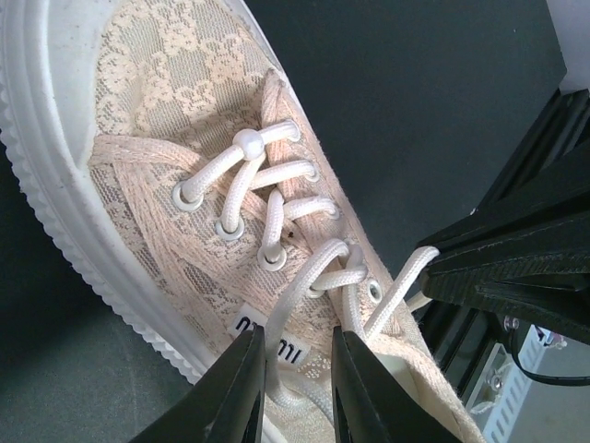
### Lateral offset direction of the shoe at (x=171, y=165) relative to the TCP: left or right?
left

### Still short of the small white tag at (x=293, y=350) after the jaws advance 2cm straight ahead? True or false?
false

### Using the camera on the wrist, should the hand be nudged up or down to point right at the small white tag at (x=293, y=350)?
down

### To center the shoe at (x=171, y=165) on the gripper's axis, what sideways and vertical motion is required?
3.7cm left and 4.1cm up

